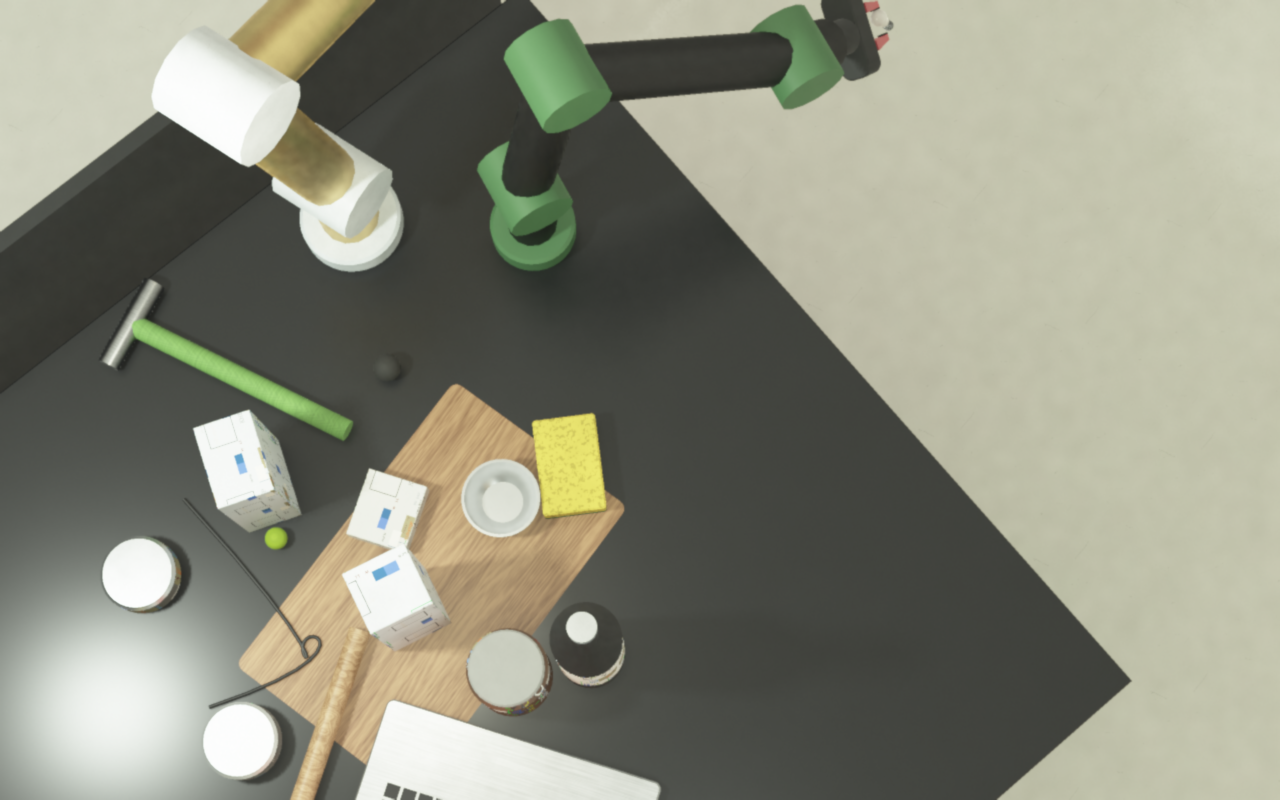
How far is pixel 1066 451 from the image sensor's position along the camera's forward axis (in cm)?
315.4

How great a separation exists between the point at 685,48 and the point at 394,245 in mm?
505

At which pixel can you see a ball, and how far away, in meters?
[276,538], 2.281 meters

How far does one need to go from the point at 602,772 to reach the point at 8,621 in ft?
2.288

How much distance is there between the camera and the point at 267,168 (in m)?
1.992

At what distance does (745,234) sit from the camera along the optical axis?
323.3cm

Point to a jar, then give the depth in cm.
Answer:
(509, 672), 215.1 cm

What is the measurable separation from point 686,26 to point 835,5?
1.100 meters

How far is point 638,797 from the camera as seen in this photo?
87.76 inches

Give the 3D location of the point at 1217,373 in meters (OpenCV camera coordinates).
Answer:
(0.912, -0.042, 3.178)

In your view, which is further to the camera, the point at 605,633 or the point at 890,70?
the point at 890,70

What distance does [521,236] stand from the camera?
2.312 meters

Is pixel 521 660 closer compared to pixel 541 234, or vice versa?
pixel 521 660

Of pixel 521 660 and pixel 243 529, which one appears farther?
pixel 243 529

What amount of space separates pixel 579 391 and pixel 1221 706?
1.293 meters

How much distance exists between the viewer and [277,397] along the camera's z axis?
2316 millimetres

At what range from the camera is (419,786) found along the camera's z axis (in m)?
2.234

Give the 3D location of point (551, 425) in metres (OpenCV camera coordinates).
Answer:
(-0.101, 0.029, 2.304)

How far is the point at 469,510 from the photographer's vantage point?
7.517ft
